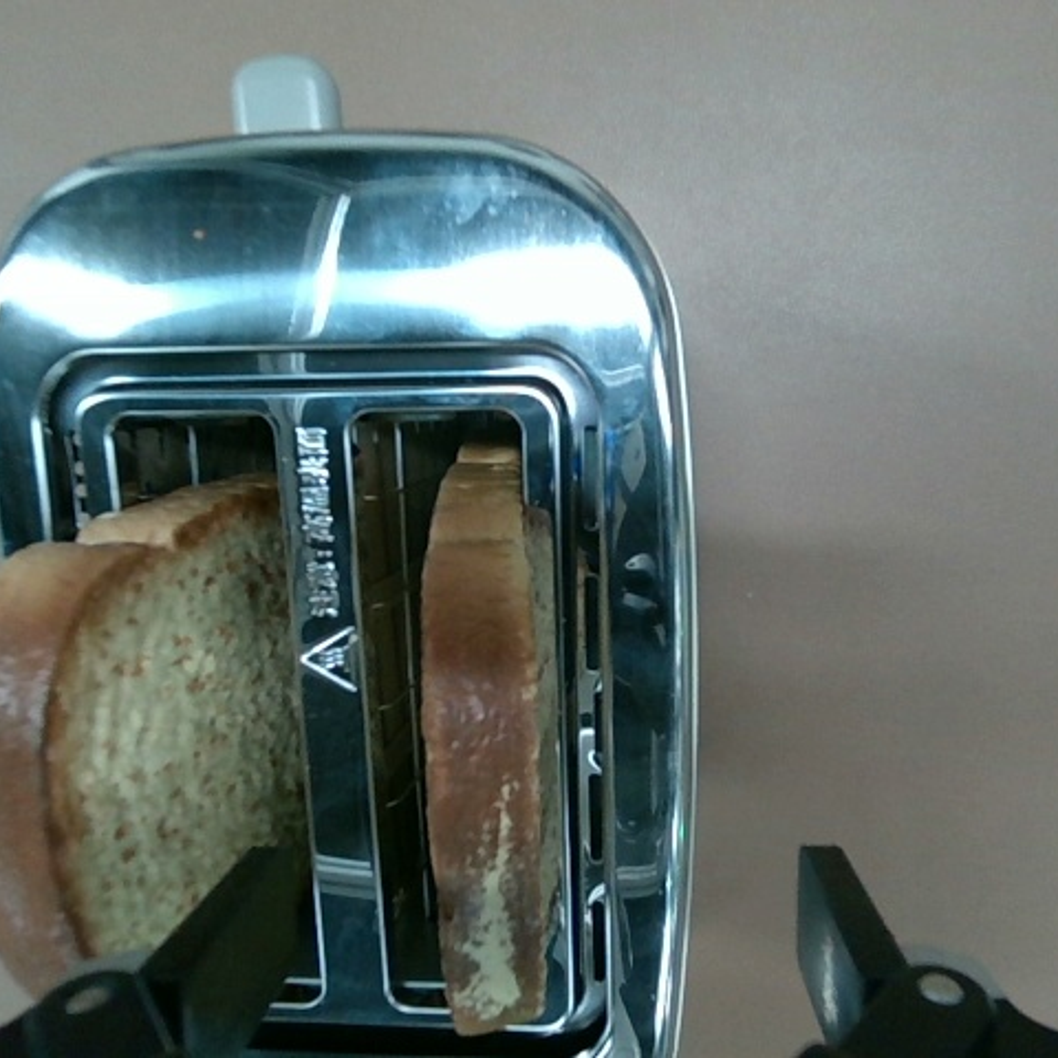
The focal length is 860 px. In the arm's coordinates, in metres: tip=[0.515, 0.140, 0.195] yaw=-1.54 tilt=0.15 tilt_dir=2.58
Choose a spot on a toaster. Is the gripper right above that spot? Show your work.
Toaster: at (298, 298)
Spot straight below the gripper: (548, 861)
Offset right in the image ≈ -0.051 m
Offset up in the image ≈ 0.108 m
Image right, in the arm's axes = (cos(yaw), sin(yaw)) = (cos(-1.54), sin(-1.54)) = (0.031, -1.000)
Image up, in the arm's axes = (-sin(yaw), cos(yaw)) = (1.000, 0.031)
Move = offset right × image right + offset up × image up = -0.051 × (0.031, -1.000) + 0.108 × (1.000, 0.031) = (0.106, 0.054) m
Goal = tip + move = (0.515, 0.140) + (0.106, 0.054) = (0.621, 0.194) m
Length of the move = √(0.106² + 0.054²) = 0.119 m
Lined up (within 0.02 m)? 0.119 ≥ 0.02, so no
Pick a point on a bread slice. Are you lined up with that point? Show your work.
Bread slice: at (126, 728)
Spot straight below the gripper: (548, 861)
Offset right in the image ≈ -0.078 m
Offset up in the image ≈ 0.028 m
Image right, in the arm's axes = (cos(yaw), sin(yaw)) = (cos(-1.54), sin(-1.54)) = (0.031, -1.000)
Image up, in the arm's axes = (-sin(yaw), cos(yaw)) = (1.000, 0.031)
Move = offset right × image right + offset up × image up = -0.078 × (0.031, -1.000) + 0.028 × (1.000, 0.031) = (0.026, 0.079) m
Goal = tip + move = (0.515, 0.140) + (0.026, 0.079) = (0.541, 0.219) m
Length of the move = √(0.026² + 0.079²) = 0.083 m
Lined up (within 0.02 m)? 0.083 ≥ 0.02, so no
